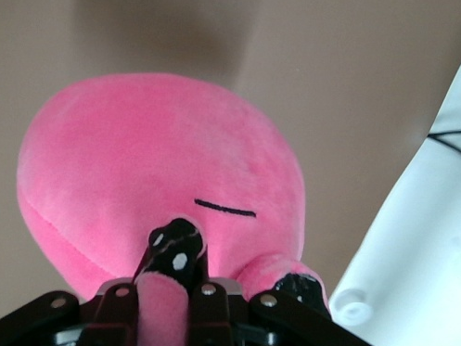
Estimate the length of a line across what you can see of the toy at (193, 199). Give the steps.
True span ~ 15.8 cm
Opposite edges: (36, 239), (300, 173)
Span in the image = sqrt((300 - 36)**2 + (239 - 173)**2) = 272 px
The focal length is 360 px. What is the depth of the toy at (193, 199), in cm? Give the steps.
Depth = focal length * true span / span in the image = 360 * 15.8 / 272 = 20.9 cm
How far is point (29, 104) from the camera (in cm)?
45.6
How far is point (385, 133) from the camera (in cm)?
50.5
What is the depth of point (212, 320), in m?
0.097
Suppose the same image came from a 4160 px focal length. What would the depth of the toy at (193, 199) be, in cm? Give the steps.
Depth = focal length * true span / span in the image = 4160 * 15.8 / 272 = 241.6 cm
